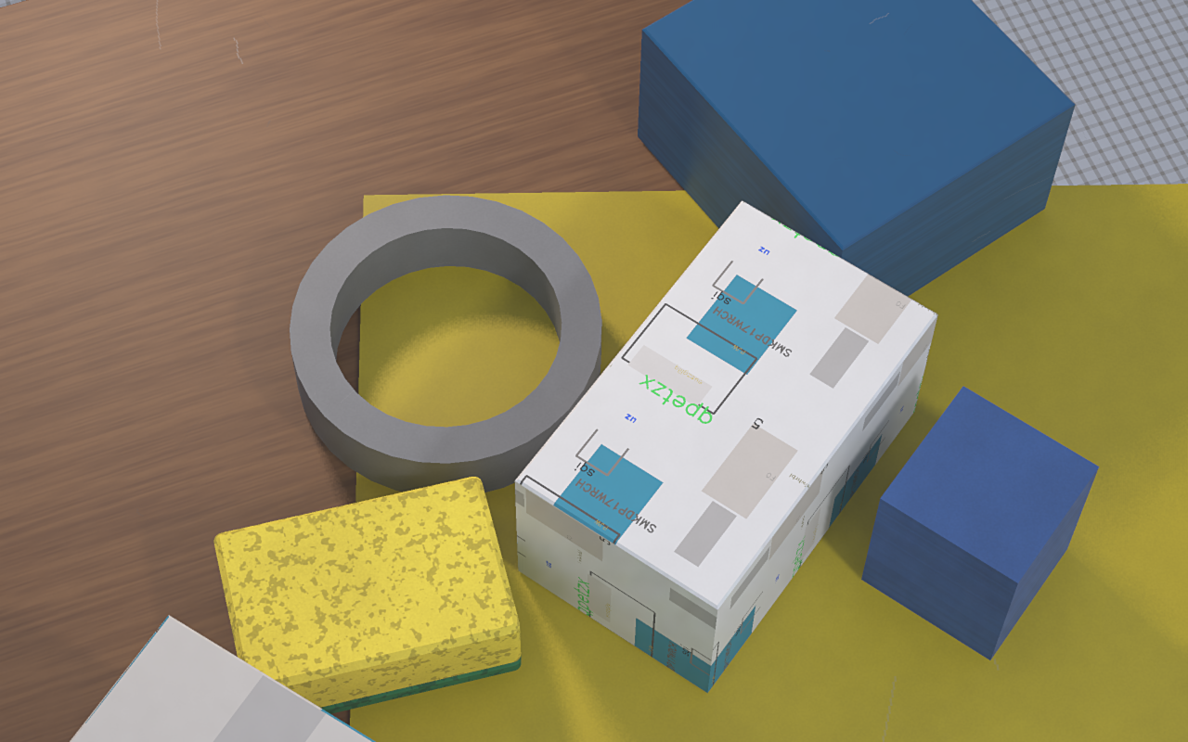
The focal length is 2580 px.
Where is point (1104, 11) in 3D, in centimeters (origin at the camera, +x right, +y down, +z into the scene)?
(36.9, -26.0, 186.3)

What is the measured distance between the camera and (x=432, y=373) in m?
0.86

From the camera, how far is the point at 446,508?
2.637 feet

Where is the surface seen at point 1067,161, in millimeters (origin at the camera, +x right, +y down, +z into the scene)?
(330, -146, 1798)

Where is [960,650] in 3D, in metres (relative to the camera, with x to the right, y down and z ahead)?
(0.116, 0.089, 0.816)

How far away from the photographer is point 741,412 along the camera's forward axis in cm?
78.4

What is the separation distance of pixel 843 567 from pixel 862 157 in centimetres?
13.2

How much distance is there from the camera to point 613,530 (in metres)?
0.76

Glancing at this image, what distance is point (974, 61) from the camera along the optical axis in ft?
2.79

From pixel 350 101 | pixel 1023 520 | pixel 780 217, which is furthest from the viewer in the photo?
pixel 350 101

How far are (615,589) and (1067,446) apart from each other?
168 millimetres

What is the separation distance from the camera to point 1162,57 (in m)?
1.84

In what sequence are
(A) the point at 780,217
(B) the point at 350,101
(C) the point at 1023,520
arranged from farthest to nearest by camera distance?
(B) the point at 350,101, (A) the point at 780,217, (C) the point at 1023,520

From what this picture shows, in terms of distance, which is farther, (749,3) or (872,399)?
(749,3)

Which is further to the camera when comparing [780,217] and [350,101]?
[350,101]

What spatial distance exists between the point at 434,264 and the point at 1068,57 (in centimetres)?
105.3

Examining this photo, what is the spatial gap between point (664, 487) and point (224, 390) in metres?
0.17

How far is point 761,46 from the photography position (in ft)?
2.80

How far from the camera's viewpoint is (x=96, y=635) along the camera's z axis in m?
0.82

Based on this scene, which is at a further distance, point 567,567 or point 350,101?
point 350,101

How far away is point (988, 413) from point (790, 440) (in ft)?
0.21

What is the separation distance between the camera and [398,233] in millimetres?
863

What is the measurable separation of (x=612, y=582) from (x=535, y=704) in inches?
1.96
